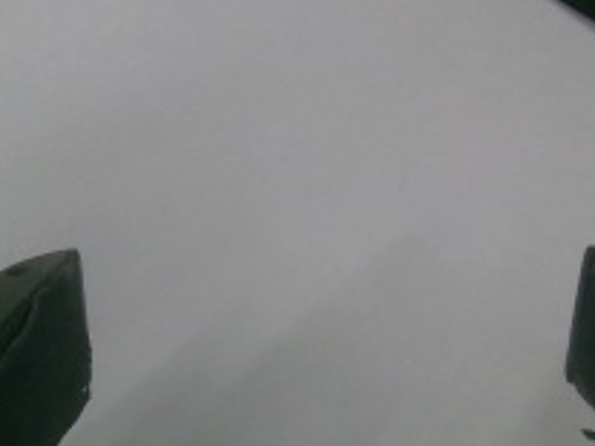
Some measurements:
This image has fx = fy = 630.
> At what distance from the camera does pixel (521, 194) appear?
16.8 centimeters
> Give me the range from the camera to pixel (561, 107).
18.8 centimeters
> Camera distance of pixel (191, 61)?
18.1 centimeters
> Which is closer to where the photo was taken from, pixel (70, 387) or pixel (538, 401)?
pixel (70, 387)
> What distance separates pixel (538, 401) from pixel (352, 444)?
4.3 centimeters
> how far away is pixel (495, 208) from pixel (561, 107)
4.6 centimeters
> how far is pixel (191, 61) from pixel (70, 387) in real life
11.7 centimeters
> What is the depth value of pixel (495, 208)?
16.4 centimeters
